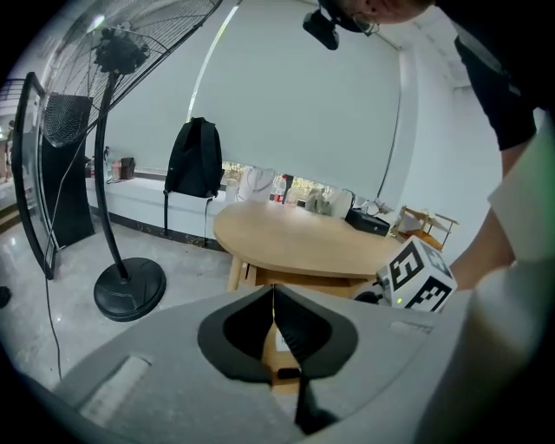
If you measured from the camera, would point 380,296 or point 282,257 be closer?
point 380,296
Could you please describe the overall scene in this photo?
This is a wide, fisheye view of an indoor room with a light wooden table with a rounded edge in the middle and a large pale panel behind it. A black backpack rests against the wall ledge, and a tall black fan stands on the left. A gripper with dark fingers is in the foreground, and part of a person is visible on the right near a cube with black-and-white markers.
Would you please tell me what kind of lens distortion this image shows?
Strong fisheye distortion
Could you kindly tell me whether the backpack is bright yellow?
No, the backpack is black.
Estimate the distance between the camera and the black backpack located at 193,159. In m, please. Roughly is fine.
0.69 meters
